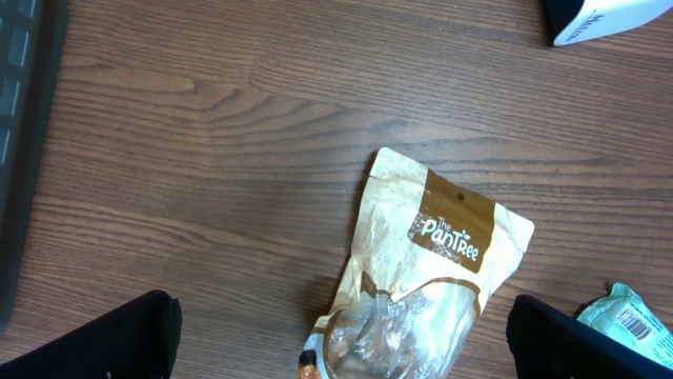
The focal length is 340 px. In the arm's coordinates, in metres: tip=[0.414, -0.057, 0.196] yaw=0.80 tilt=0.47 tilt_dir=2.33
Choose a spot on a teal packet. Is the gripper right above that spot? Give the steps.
Teal packet: pixel (620, 316)
Going straight down, the gripper lands at: (331, 233)
Error right in the picture ≈ 0.237 m
Error up in the picture ≈ -0.064 m
Picture right, in the arm's axes = (cos(yaw), sin(yaw)) = (cos(0.80), sin(0.80)) = (0.697, 0.717)
Picture up, in the arm's axes = (-sin(yaw), cos(yaw)) = (-0.717, 0.697)
Move = error right · picture right + error up · picture up = 0.237 · (0.697, 0.717) + (-0.064) · (-0.717, 0.697) = (0.211, 0.125) m
Target = tip + move = (0.414, -0.057) + (0.211, 0.125) = (0.625, 0.068) m
Length of the move = √(0.211² + 0.125²) = 0.245 m
Lined up (within 0.02 m)? 0.245 ≥ 0.02, so no
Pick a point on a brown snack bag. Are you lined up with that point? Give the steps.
Brown snack bag: pixel (440, 240)
Going straight down, the gripper lands at: (331, 233)
Error right in the picture ≈ 0.083 m
Error up in the picture ≈ -0.001 m
Picture right, in the arm's axes = (cos(yaw), sin(yaw)) = (cos(0.80), sin(0.80)) = (0.697, 0.717)
Picture up, in the arm's axes = (-sin(yaw), cos(yaw)) = (-0.717, 0.697)
Move = error right · picture right + error up · picture up = 0.083 · (0.697, 0.717) + (-0.001) · (-0.717, 0.697) = (0.059, 0.059) m
Target = tip + move = (0.414, -0.057) + (0.059, 0.059) = (0.473, 0.002) m
Length of the move = √(0.059² + 0.059²) = 0.083 m
Lined up (within 0.02 m)? 0.083 ≥ 0.02, so no
